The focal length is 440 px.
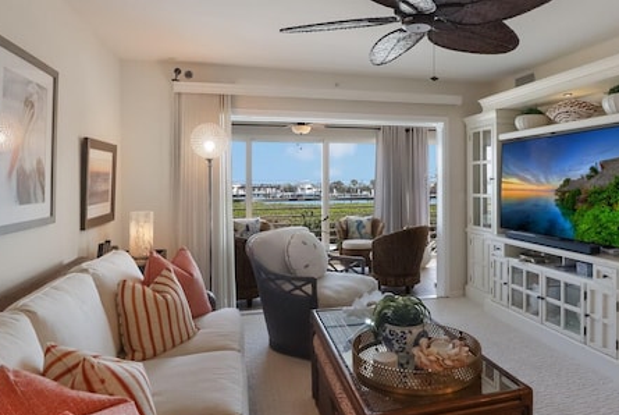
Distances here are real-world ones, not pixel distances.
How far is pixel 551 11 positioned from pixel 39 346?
3.25 m

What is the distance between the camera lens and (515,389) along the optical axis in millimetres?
1704

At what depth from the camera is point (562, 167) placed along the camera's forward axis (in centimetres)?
340

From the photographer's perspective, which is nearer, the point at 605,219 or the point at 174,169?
the point at 605,219

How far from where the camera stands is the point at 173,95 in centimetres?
430

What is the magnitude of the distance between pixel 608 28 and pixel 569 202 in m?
1.35

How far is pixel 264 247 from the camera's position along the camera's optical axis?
3.58 metres

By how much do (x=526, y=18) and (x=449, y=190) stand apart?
2300 millimetres

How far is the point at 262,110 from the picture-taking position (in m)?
4.45

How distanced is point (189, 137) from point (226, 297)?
158 cm

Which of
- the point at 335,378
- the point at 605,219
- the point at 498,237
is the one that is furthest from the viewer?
the point at 498,237

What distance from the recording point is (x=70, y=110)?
3.02m

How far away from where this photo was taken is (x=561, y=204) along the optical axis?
3433 millimetres

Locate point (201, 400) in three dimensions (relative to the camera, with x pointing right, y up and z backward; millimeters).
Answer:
(-429, -775, -1905)

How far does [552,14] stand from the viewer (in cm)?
275

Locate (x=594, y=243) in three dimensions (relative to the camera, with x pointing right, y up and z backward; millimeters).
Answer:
(2142, -269, -3113)

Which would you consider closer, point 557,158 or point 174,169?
point 557,158

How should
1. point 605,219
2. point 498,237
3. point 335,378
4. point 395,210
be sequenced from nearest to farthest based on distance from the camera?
point 335,378 → point 605,219 → point 498,237 → point 395,210

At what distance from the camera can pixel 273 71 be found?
442 centimetres

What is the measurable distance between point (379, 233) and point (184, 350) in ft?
14.9

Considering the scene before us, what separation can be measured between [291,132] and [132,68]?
10.5 feet

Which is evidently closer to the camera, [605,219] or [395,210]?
[605,219]

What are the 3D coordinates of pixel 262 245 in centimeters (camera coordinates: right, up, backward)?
(-36, -30, -359)
